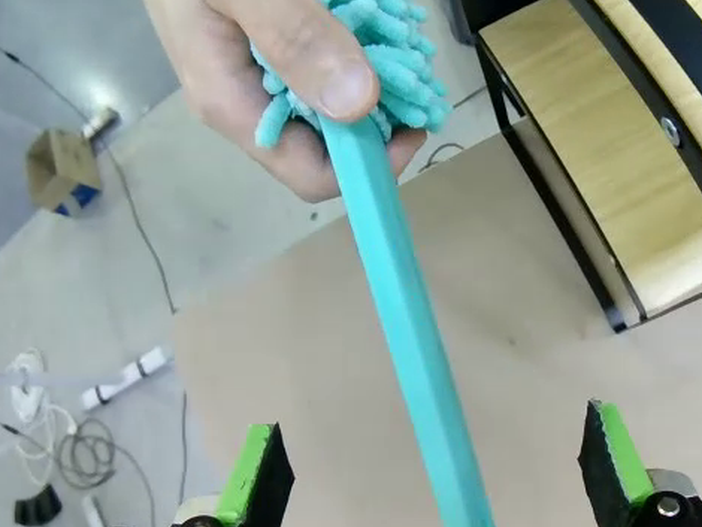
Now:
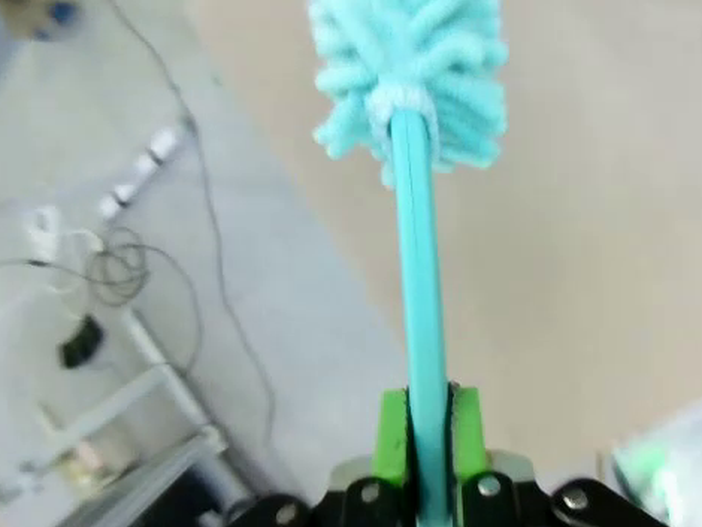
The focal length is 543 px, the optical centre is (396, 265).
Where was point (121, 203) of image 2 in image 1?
[101, 400]
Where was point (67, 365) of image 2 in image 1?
[21, 521]
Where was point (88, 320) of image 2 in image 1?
[49, 489]
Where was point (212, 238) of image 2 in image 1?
[181, 460]
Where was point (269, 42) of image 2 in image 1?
[232, 392]
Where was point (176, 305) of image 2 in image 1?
[135, 509]
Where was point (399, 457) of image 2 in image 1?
on the gripper
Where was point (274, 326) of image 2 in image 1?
out of view
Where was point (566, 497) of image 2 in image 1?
on the gripper
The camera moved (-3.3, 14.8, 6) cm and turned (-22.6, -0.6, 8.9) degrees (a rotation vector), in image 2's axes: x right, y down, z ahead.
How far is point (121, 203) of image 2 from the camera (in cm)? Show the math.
Same point in image 1: (101, 400)
Lens distortion: too large to triangulate
Estimated depth: about 164.3 cm
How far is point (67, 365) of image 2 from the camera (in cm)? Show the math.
Same point in image 1: (21, 521)
Lens distortion: too large to triangulate
Estimated depth: about 196.4 cm
